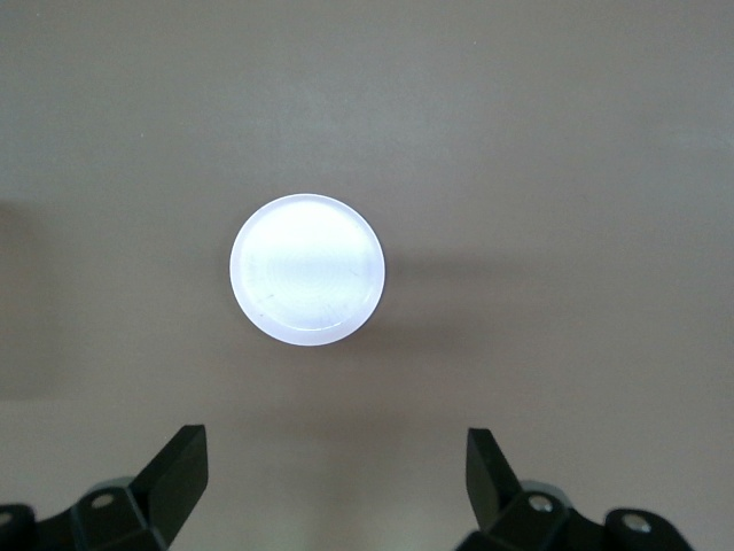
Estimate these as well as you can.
**Question:** What's the range from the camera to the point at 658,325?
**Answer:** About 56.2 centimeters.

**Question:** How far back from the lens is the point at 689,418?
**Answer:** It's about 58.3 centimeters away.

**Question:** Depth estimate for the point at 196,229, please.
**Answer:** Depth: 53.4 centimeters.

**Question:** Checking: how far is the point at 196,229 from the point at 557,459?
**Answer:** Just about 55.7 centimeters.

**Question:** For this image, determine the depth of the point at 570,519.
**Answer:** Approximately 10.2 centimeters.

**Question:** Need depth of the point at 84,239 from the camera.
**Answer:** Around 53.5 centimeters.

**Question:** What is the depth value of the point at 557,459?
**Answer:** The point at 557,459 sits about 59.5 centimeters away.

**Question:** distance camera the point at 139,269
**Answer:** Roughly 54.3 centimeters.

